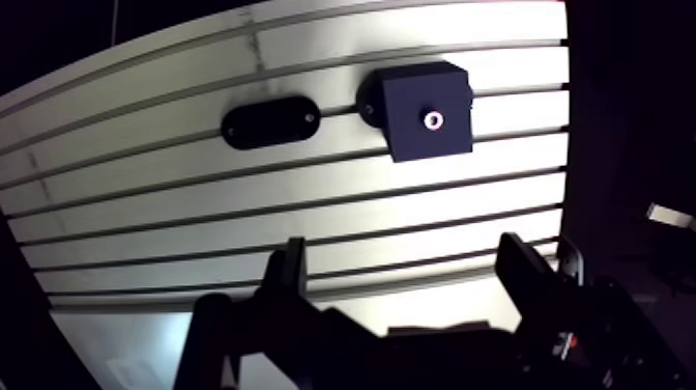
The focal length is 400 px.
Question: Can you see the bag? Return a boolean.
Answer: False

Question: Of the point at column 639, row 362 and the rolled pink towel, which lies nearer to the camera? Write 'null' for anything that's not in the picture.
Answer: null

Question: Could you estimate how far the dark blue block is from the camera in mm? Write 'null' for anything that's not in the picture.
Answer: 324

